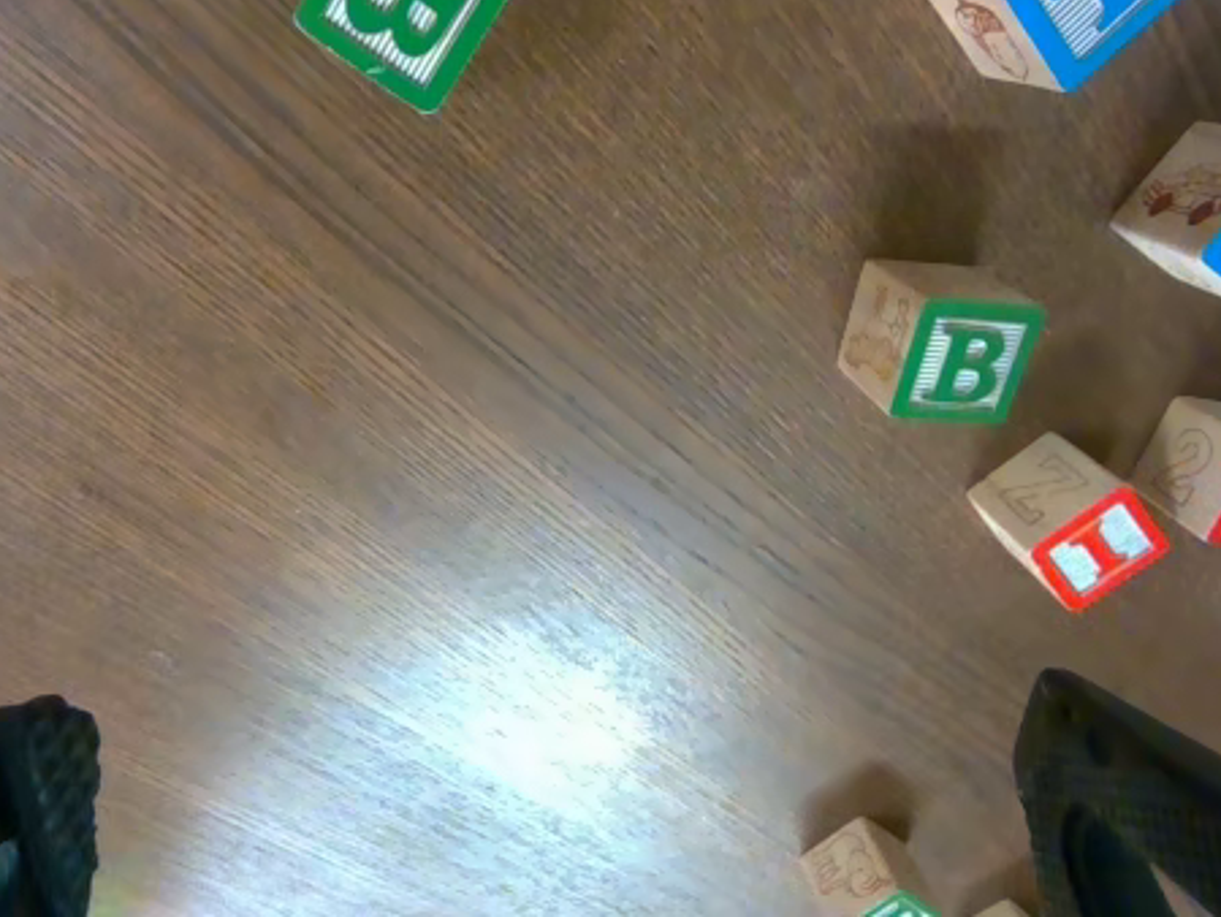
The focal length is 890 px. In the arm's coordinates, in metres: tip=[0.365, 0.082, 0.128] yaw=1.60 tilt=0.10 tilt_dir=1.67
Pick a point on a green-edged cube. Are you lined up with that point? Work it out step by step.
Green-edged cube: at (942, 335)
Where the gripper would land: (474, 327)
Error right in the image: about 0.103 m
Error up in the image: about 0.007 m
Image right, in the arm's axes = (cos(yaw), sin(yaw)) = (cos(1.60), sin(1.60)) = (-0.029, 1.000)
Image up, in the arm's axes = (-sin(yaw), cos(yaw)) = (-1.000, -0.029)
Move = error right * image right + error up * image up = 0.103 * (-0.029, 1.000) + 0.007 * (-1.000, -0.029) = (-0.010, 0.103) m
New position = tip + move = (0.365, 0.082) + (-0.010, 0.103) = (0.355, 0.185) m
Distance to move = sqrt((-0.010)^2 + 0.103^2) = 0.103 m
Lined up (within 0.02 m)? 0.103 >= 0.02, so no
